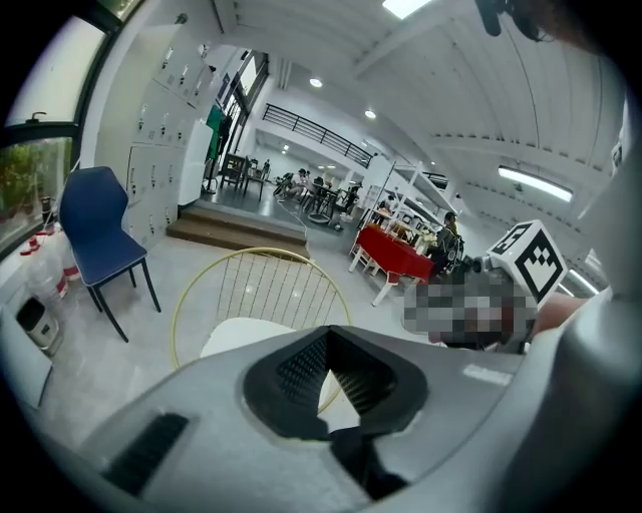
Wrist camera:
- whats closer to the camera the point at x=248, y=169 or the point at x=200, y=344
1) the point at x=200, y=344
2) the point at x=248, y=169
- 1) the point at x=200, y=344
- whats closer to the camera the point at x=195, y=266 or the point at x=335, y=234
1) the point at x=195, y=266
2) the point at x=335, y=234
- 1) the point at x=195, y=266
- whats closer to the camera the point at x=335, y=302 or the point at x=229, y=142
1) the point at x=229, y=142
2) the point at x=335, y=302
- 2) the point at x=335, y=302
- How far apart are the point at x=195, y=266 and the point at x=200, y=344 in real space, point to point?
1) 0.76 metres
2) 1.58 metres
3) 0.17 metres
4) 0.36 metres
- 1) 0.76 metres
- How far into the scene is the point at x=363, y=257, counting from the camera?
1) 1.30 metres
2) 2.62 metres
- 2) 2.62 metres
